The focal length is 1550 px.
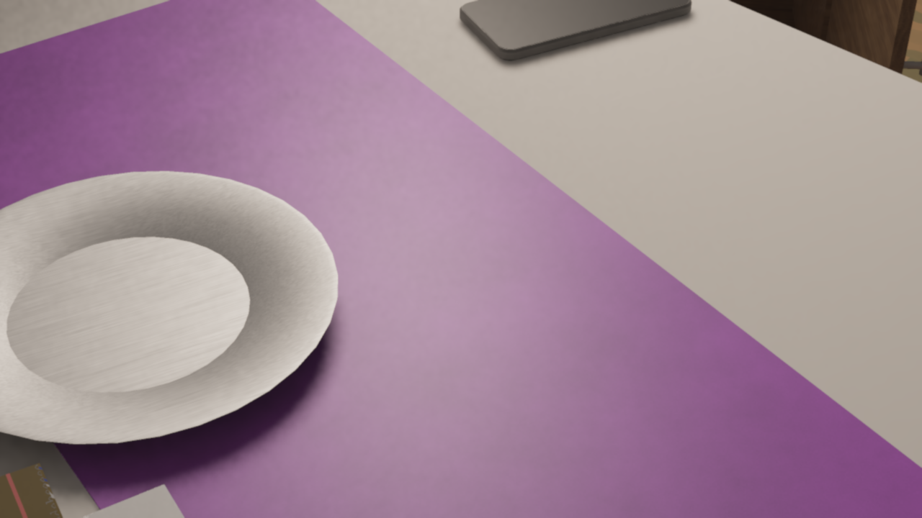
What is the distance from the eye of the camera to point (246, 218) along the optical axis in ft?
2.71

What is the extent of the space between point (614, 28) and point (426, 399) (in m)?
0.36

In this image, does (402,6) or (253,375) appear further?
(402,6)

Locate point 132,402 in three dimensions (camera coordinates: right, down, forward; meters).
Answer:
(-0.153, 0.067, 0.717)

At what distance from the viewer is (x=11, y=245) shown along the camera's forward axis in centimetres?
80.8

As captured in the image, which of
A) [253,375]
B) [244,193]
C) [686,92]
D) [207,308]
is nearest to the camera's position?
[253,375]

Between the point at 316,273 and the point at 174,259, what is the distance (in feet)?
0.27

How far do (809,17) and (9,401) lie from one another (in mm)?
1536

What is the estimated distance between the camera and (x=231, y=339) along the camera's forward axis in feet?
2.49

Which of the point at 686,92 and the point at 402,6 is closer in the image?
the point at 686,92

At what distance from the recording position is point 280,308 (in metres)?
0.77

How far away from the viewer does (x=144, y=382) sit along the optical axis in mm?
736

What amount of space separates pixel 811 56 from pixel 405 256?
32.5cm

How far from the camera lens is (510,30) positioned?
99.0 cm

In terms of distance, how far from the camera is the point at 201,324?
76.9 centimetres

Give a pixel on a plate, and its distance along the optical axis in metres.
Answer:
(152, 304), 0.781 metres

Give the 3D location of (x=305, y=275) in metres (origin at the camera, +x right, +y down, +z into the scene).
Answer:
(-0.079, 0.008, 0.786)

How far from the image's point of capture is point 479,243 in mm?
827
